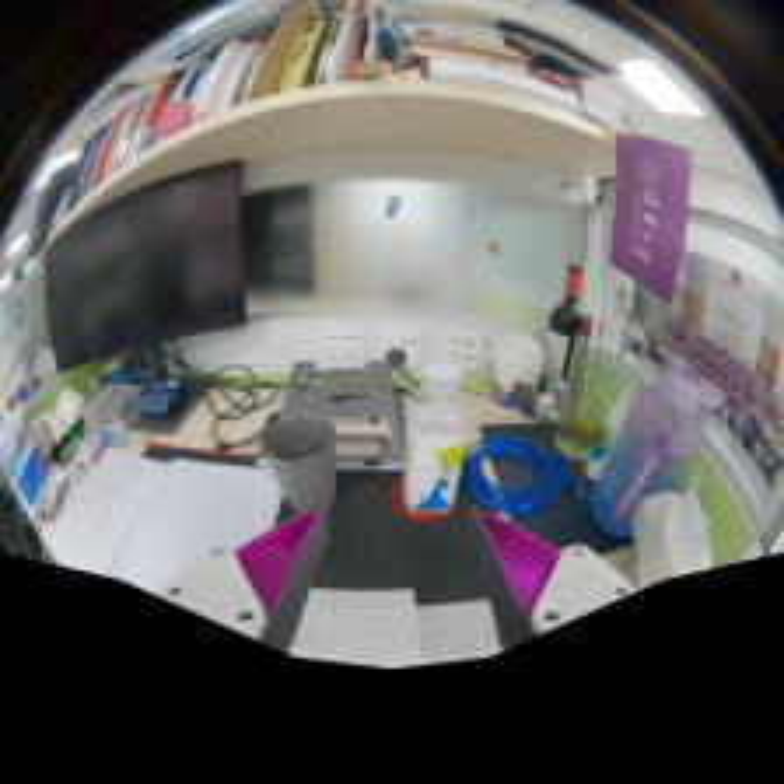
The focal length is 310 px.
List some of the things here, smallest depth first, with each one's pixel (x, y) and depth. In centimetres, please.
1. white paper sheet: [453, 631]; 20.9 cm
2. white paper sheet: [369, 628]; 21.3 cm
3. clear plastic bottle: [439, 425]; 27.5 cm
4. black desk mat: [369, 547]; 30.1 cm
5. black desk mat: [568, 519]; 31.8 cm
6. white paper sheet: [197, 509]; 31.8 cm
7. red round coaster: [397, 502]; 35.9 cm
8. gray cup: [299, 449]; 36.0 cm
9. blue coiled cable: [551, 474]; 38.9 cm
10. clear plastic bottle: [579, 425]; 42.4 cm
11. dark wine bottle: [565, 320]; 48.1 cm
12. gray laptop stand: [355, 393]; 51.4 cm

